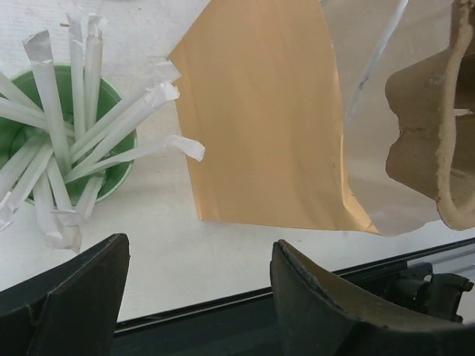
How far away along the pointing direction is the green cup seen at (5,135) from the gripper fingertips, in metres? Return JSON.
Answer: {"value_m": 0.132}
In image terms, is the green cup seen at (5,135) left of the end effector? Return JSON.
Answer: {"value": true}
